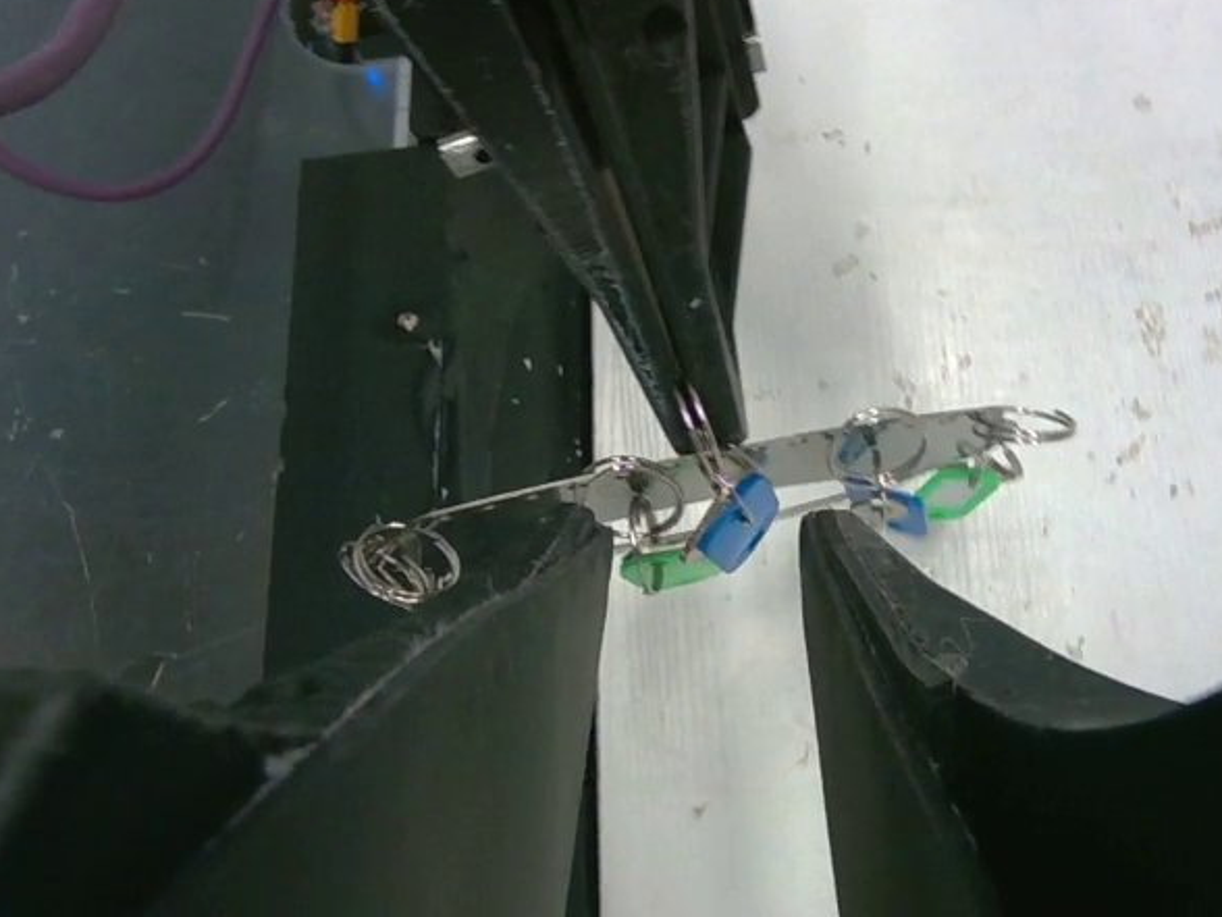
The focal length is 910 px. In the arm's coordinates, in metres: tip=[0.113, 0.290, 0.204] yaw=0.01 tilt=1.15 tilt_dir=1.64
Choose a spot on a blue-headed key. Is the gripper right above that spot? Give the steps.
Blue-headed key: at (738, 522)
Spot straight below the gripper: (729, 557)
Gap right in the image ≈ 0.002 m
Gap up in the image ≈ 0.007 m
Image right, in the arm's axes = (cos(yaw), sin(yaw)) = (cos(0.01), sin(0.01)) = (1.000, 0.010)
Image up, in the arm's axes = (-sin(yaw), cos(yaw)) = (-0.010, 1.000)
Move = gap right × image right + gap up × image up = 0.002 × (1.000, 0.010) + 0.007 × (-0.010, 1.000) = (0.002, 0.007) m
New position = tip + move = (0.113, 0.290) + (0.002, 0.007) = (0.115, 0.297) m
Length of the move = √(0.002² + 0.007²) = 0.007 m
Lined up (within 0.02 m)? 0.007 < 0.02, so yes
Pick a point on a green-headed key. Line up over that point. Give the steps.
Green-headed key: at (672, 570)
Spot straight below the gripper: (729, 557)
Gap right in the image ≈ -0.013 m
Gap up in the image ≈ -0.001 m
Image right, in the arm's axes = (cos(yaw), sin(yaw)) = (cos(0.01), sin(0.01)) = (1.000, 0.010)
Image up, in the arm's axes = (-sin(yaw), cos(yaw)) = (-0.010, 1.000)
Move = gap right × image right + gap up × image up = -0.013 × (1.000, 0.010) + (-0.001) × (-0.010, 1.000) = (-0.013, -0.001) m
New position = tip + move = (0.113, 0.290) + (-0.013, -0.001) = (0.100, 0.289) m
Length of the move = √((-0.013)² + (-0.001)²) = 0.013 m
Lined up already (within 0.02 m)? 0.013 < 0.02, so yes
